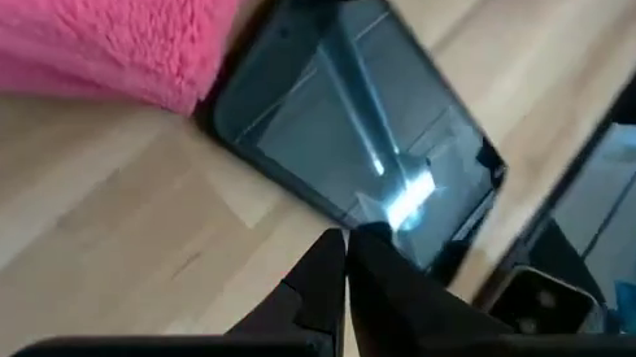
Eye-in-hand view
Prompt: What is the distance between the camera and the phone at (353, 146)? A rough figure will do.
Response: 7 inches

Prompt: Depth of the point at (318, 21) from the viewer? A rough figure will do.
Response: 6 inches

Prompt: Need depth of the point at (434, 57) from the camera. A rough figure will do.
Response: 7 inches

